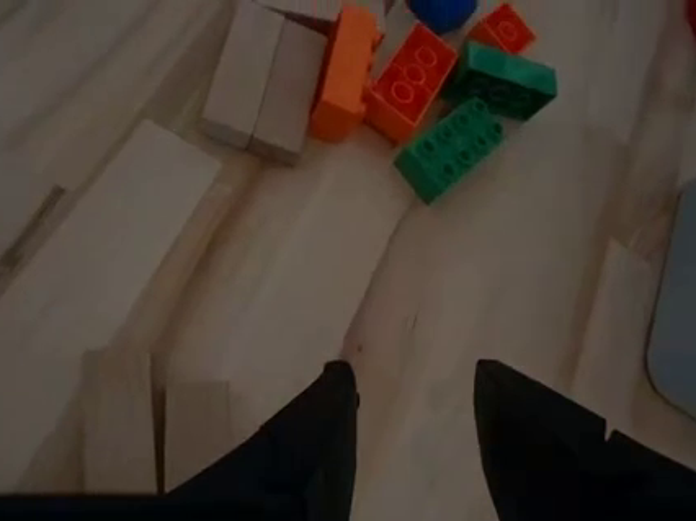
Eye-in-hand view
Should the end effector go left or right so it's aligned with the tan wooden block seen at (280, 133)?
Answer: left
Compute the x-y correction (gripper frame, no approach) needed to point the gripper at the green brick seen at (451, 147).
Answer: right: 3.3 centimetres and up: 3.4 centimetres
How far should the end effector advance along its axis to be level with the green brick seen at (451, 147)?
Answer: about 21.4 centimetres
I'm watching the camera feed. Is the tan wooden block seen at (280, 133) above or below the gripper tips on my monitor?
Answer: above
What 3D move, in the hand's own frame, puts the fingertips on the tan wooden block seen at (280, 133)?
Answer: left: 5.7 centimetres, up: 4.4 centimetres and forward: 18.0 centimetres
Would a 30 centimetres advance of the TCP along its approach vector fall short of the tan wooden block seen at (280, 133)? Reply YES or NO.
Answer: NO
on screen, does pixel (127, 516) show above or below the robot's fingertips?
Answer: below
